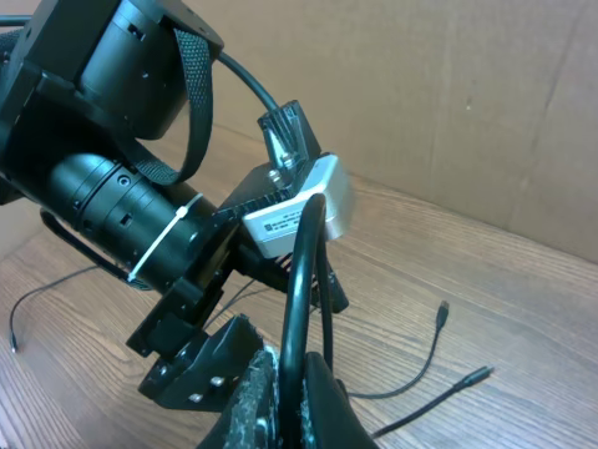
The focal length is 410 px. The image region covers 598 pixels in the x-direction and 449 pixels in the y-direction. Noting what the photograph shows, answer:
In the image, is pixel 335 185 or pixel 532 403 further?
pixel 532 403

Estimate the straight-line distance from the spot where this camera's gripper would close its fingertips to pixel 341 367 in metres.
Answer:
0.54

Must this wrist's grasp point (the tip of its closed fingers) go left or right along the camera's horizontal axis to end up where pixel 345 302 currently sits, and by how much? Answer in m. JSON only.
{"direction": "right", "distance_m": 0.033}

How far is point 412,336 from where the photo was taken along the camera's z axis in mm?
612

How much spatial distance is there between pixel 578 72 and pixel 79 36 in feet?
1.72

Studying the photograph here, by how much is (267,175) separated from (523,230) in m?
0.62

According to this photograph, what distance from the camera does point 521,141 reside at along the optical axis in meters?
0.57

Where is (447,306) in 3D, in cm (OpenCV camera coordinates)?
(23.2, 12.8, 63.1)

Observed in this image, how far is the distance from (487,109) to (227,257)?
50.4 cm

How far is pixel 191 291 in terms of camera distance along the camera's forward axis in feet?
0.59

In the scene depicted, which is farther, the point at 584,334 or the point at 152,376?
the point at 584,334

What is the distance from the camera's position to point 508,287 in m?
0.63

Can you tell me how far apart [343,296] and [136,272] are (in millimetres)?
138

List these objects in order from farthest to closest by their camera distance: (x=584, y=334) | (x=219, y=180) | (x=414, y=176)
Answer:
(x=219, y=180)
(x=414, y=176)
(x=584, y=334)

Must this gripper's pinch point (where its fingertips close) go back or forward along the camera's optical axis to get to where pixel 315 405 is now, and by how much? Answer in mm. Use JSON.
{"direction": "back", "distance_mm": 28}

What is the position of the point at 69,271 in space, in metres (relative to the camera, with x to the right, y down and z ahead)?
(-0.481, 0.098, 0.840)

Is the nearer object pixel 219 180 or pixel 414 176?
pixel 414 176

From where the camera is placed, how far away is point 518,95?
1.727ft

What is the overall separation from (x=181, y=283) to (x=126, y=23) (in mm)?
111

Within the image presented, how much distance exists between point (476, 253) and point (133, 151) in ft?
2.04

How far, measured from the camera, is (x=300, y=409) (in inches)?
3.06

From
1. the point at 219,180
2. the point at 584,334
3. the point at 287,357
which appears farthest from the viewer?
the point at 219,180

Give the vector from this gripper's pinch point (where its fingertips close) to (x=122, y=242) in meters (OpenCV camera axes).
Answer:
(-0.086, -0.026, 0.102)

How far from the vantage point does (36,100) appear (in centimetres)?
17.2

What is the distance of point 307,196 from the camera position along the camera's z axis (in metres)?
0.17

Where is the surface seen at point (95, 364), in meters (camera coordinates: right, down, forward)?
(-0.347, 0.239, 0.685)

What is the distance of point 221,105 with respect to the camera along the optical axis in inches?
39.41
